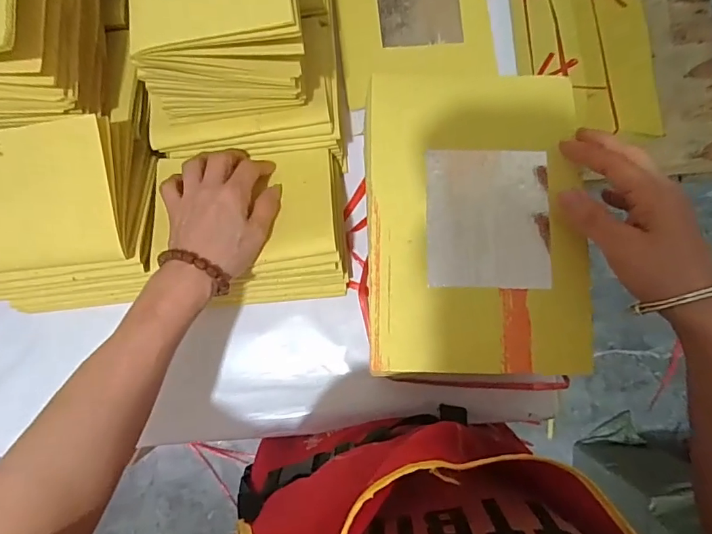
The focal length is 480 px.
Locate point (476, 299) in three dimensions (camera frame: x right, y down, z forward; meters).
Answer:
(0.086, 0.023, 0.343)

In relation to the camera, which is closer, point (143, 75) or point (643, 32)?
point (143, 75)

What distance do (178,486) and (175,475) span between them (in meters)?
0.03

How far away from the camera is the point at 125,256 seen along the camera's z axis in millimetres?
378

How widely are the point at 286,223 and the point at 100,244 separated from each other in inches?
5.89

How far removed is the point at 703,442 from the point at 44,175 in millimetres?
503

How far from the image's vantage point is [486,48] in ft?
1.64

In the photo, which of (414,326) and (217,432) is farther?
(217,432)

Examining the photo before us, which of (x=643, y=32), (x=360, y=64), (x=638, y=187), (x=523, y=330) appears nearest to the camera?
(x=638, y=187)

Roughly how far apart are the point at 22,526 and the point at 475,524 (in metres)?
0.24

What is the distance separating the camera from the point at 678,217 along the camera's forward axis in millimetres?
291

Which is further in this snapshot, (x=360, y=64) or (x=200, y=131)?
(x=360, y=64)

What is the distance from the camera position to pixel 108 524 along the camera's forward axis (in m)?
1.30

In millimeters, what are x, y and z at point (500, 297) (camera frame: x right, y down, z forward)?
(102, 21, 340)

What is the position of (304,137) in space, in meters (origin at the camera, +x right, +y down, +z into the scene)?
(-0.046, -0.116, 0.419)

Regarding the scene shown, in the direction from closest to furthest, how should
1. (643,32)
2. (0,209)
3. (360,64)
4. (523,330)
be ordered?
(523,330) < (0,209) < (360,64) < (643,32)

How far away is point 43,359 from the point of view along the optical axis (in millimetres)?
507

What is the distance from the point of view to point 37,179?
0.37m

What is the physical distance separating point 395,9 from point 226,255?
0.34m

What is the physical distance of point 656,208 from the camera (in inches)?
11.59

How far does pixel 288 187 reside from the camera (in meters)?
0.42

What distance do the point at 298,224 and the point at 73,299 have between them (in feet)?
0.76

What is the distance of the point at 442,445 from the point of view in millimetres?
335
